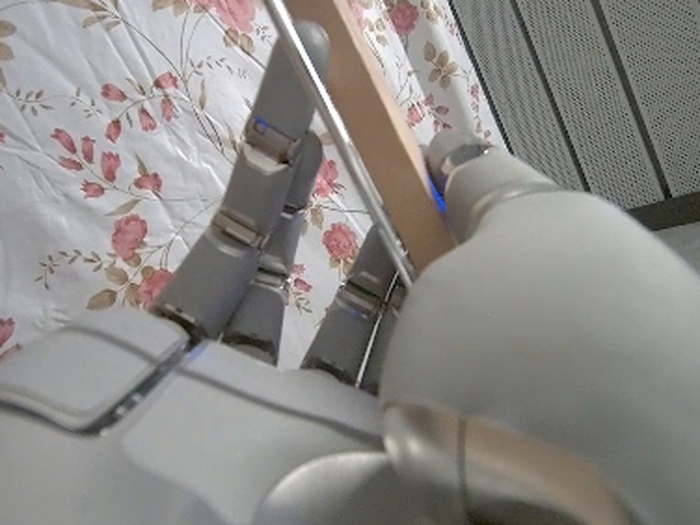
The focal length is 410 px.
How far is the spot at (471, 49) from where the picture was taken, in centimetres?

146.5 centimetres

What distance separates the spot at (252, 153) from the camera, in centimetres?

11.2 centimetres

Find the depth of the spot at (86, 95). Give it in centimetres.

41.4 centimetres

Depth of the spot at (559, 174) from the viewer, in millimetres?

1413 millimetres

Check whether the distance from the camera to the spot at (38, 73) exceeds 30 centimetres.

yes

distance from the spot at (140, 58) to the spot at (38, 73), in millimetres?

96 millimetres

